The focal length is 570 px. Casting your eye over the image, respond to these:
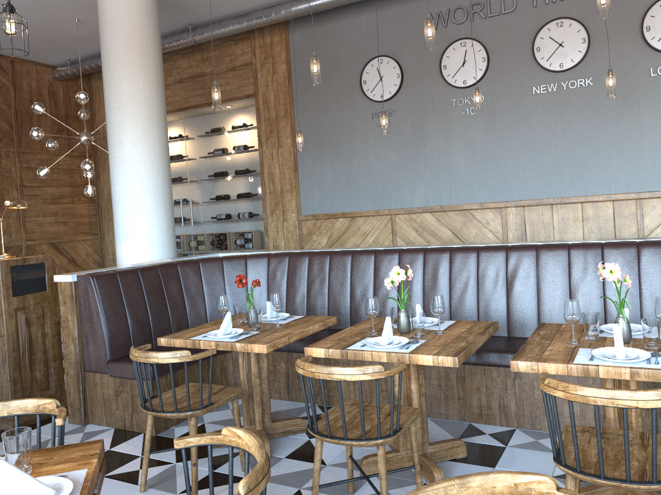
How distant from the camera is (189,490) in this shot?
1839mm

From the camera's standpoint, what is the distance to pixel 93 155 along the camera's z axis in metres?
9.47

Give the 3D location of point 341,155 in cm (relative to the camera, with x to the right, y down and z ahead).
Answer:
(14, -87, 730)

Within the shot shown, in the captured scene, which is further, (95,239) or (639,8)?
(95,239)

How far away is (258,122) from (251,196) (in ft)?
3.43

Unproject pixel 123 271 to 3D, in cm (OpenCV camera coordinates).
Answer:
(-163, 38, 452)

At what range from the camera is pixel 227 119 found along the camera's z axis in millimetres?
8190

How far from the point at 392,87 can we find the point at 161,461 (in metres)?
4.90

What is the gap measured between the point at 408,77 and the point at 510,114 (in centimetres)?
130

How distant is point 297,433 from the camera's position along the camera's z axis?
3.87 m

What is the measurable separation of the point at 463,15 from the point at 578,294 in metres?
3.81

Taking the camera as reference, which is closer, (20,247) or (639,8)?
(639,8)

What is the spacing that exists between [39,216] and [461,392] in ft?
23.5

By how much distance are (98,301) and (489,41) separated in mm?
4824

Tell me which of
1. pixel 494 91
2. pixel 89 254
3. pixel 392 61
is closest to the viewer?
pixel 494 91

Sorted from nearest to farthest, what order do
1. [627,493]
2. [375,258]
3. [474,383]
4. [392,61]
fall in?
1. [627,493]
2. [474,383]
3. [375,258]
4. [392,61]

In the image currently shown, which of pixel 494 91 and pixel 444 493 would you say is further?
pixel 494 91

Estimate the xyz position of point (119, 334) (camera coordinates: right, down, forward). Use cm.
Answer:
(-159, 84, 432)

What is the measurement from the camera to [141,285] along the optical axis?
4610 mm

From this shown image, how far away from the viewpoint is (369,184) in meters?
7.13

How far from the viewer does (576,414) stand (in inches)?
139

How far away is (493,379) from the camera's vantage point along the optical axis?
149 inches

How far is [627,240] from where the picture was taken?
4.01 metres
